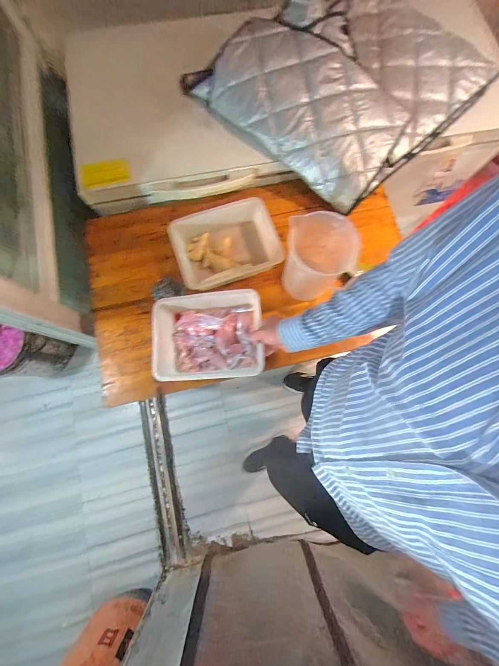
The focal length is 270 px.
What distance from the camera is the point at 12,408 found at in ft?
4.681

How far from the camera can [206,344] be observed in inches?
28.64

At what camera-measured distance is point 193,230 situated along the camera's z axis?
0.797 metres

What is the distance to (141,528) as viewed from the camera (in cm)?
132.4

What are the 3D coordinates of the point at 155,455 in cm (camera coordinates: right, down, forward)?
(-48.8, 63.9, 140.1)

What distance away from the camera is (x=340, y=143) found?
741 mm

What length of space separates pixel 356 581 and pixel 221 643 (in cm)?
50.8

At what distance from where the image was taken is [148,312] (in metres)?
0.792

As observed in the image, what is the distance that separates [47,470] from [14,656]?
32.83 inches

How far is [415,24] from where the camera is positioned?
810mm

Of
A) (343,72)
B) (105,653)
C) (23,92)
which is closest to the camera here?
(343,72)

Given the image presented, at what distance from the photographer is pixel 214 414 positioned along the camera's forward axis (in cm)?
145.9

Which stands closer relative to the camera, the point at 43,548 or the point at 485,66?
the point at 485,66

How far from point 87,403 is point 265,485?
3.399 ft

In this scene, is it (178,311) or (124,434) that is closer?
(178,311)

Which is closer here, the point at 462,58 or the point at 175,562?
the point at 462,58

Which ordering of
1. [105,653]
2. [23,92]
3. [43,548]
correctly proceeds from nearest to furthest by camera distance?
[23,92] < [105,653] < [43,548]

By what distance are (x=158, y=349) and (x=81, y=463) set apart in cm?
109.7

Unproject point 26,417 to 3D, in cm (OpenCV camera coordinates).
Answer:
(-118.4, 44.9, 142.5)

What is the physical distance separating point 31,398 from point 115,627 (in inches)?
42.97

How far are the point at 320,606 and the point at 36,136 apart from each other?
1.843 meters

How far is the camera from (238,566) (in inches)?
45.42

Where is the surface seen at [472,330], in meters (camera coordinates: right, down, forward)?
(0.175, -0.002, 0.211)
